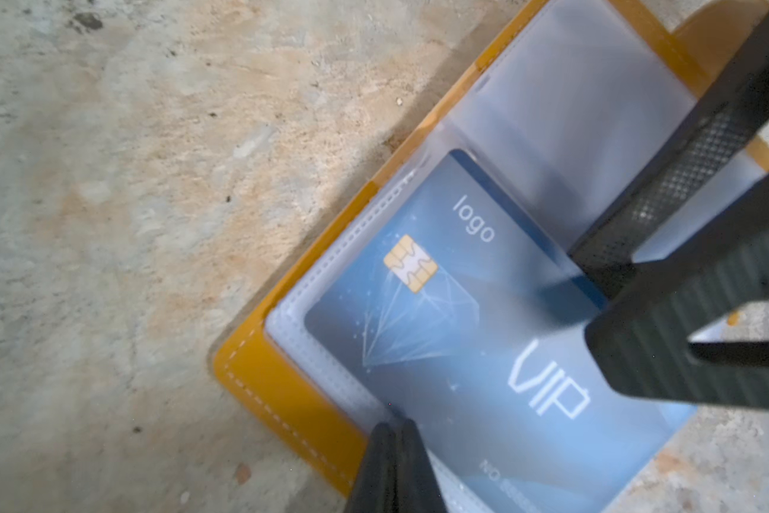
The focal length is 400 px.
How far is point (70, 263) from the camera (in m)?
0.089
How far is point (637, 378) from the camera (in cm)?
7.4
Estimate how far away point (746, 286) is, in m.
0.061
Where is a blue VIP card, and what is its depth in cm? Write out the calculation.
Location: (458, 308)
Endpoints: (377, 233), (630, 479)
Span in pixels = sqrt((630 - 377)**2 + (479 - 233)**2) = 353 px
Physical span ~ 8.5 cm
Distance from the camera = focal length * physical span / span in pixels = 400 * 8.5 / 353 = 9.6 cm
